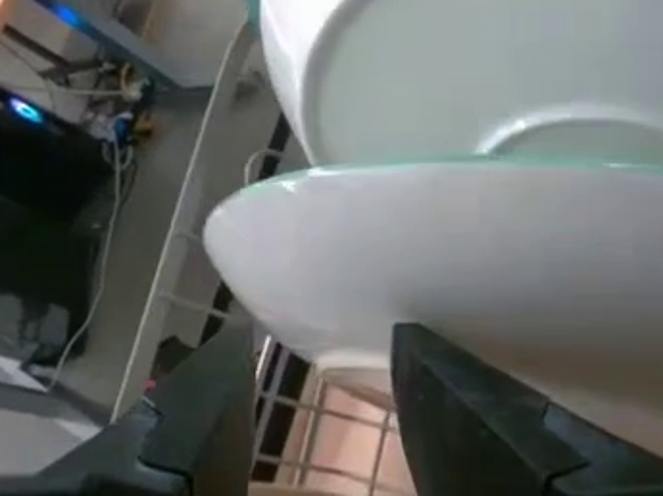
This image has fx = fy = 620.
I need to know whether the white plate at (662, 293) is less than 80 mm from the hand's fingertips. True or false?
true
